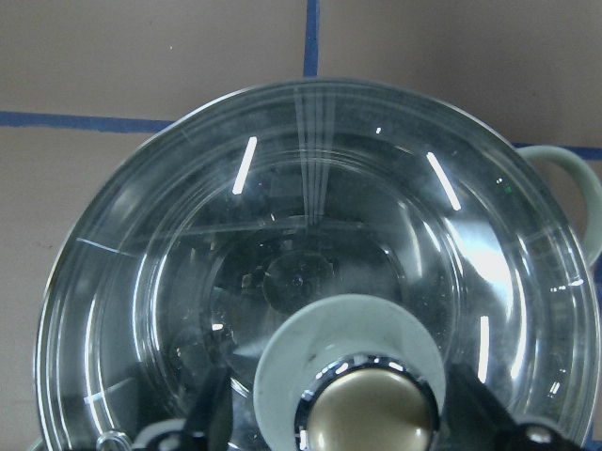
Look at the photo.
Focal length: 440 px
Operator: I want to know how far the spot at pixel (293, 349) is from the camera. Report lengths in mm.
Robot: 156
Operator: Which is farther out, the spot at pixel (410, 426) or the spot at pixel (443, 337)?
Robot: spot at pixel (443, 337)
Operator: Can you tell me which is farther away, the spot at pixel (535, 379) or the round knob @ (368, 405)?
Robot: spot at pixel (535, 379)
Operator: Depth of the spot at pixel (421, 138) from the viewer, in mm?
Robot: 203
